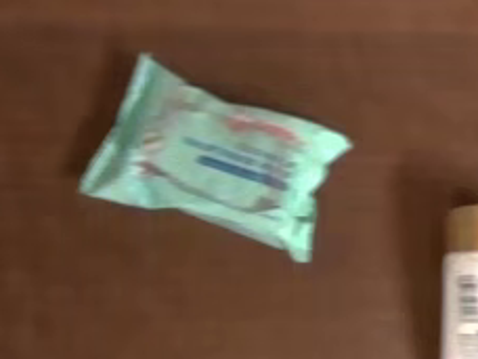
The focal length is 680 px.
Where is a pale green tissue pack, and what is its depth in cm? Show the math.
Location: (221, 160)
Opposite edges: (115, 124), (313, 197)
Apparent size = √((313 − 115)² + (197 − 124)²) = 211 px
Real size ≈ 11.5 cm
Depth = focal length × real size ÷ apparent size = 680 × 11.5 ÷ 211 = 37.1 cm
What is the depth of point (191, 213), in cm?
37.4
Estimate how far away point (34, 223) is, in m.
0.376
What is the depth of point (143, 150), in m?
0.360
